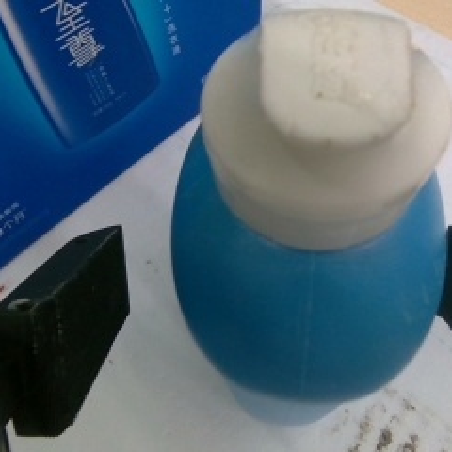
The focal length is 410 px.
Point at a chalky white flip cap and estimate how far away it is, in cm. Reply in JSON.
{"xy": [326, 108], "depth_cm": 4.1}
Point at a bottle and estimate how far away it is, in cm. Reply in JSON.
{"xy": [309, 230], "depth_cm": 5.4}
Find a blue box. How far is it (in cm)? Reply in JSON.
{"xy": [16, 96], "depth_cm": 18.3}
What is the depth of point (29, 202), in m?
0.231
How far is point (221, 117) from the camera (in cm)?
5.1
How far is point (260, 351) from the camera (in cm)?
7.0
